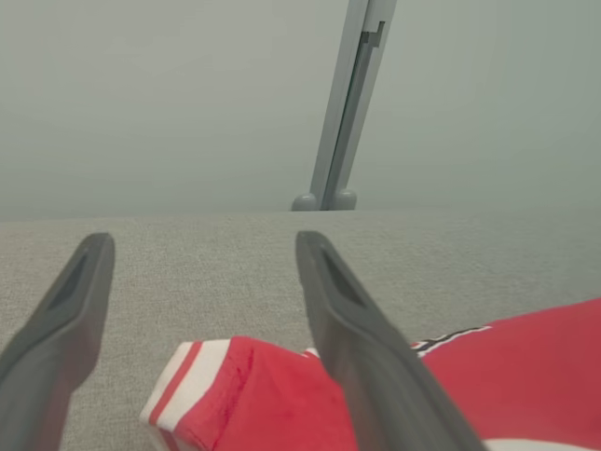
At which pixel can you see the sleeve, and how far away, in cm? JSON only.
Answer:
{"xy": [221, 407], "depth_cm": 16.4}

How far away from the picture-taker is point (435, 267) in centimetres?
37.4

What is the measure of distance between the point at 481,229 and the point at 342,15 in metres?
0.36

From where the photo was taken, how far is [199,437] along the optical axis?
0.511ft

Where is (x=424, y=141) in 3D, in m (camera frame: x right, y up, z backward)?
(0.200, 0.140, -0.804)

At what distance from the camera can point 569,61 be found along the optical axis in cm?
81.1

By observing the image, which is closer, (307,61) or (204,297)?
(204,297)

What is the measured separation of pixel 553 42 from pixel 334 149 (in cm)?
37.7

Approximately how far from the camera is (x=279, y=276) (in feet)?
1.07

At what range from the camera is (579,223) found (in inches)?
20.36

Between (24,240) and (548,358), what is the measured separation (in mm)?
344

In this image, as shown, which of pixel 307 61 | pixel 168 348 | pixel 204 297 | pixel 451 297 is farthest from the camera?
pixel 307 61

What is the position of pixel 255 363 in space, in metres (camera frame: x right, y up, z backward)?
(-0.018, -0.055, -0.181)

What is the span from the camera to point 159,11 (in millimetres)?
539

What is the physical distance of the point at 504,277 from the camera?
1.239ft

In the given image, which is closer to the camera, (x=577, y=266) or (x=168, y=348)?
(x=168, y=348)

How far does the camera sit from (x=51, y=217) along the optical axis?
61.4cm

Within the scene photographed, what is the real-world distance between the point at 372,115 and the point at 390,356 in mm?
704
